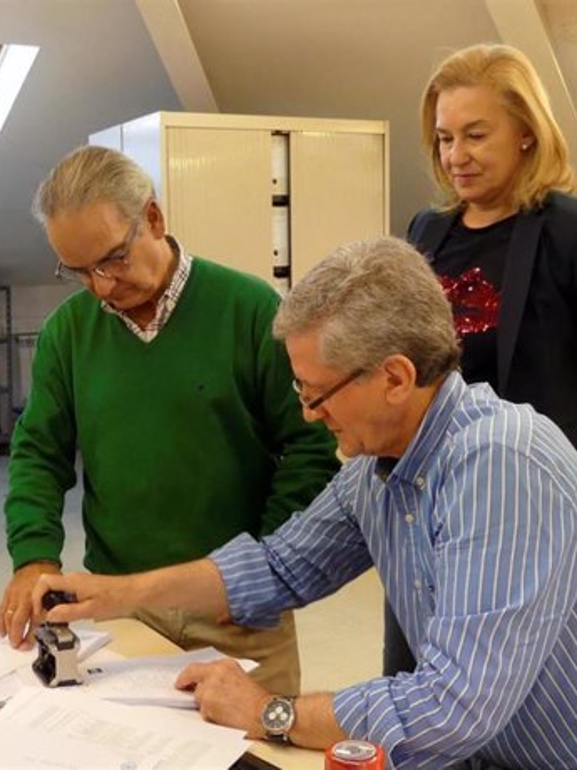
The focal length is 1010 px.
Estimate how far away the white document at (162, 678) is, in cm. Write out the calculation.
Edges: (84, 675), (228, 657)
Real size: about 19.6 cm
Apparent size = sqrt((228 - 84)^2 + (675 - 657)^2) = 145 px
Distance = focal length * real size / apparent size = 1010 * 19.6 / 145 = 136.5 cm
